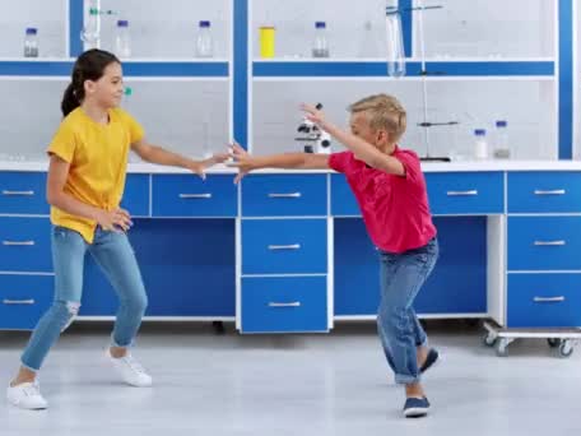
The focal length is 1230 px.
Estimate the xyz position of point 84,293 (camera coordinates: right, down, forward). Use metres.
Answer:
(-0.91, 0.34, 5.46)

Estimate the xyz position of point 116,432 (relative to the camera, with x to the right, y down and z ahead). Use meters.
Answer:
(-0.54, 0.67, 3.85)

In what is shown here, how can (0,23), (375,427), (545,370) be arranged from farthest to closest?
(0,23), (545,370), (375,427)

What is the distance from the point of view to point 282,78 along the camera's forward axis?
5.63 meters

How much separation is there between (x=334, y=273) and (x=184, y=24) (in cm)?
149

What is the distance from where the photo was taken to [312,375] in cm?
478

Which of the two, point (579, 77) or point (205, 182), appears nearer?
point (205, 182)

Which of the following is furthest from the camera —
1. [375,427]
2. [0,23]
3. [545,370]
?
[0,23]

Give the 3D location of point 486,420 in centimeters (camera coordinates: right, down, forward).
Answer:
(64, 66, 403)

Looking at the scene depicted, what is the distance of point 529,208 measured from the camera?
527 cm

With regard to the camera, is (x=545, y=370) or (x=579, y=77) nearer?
(x=545, y=370)

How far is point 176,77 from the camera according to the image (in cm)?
561

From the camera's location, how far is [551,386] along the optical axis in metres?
4.56

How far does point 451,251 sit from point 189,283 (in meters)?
1.20

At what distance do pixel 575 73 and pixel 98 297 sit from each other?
2480 mm

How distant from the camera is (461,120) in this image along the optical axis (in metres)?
6.16

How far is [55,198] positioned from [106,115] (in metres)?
0.41

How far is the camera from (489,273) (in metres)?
5.52

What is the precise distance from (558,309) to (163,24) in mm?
2371

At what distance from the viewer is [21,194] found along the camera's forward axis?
17.2ft

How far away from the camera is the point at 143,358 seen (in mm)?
5083

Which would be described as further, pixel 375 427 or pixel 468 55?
pixel 468 55

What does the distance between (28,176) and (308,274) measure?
127cm
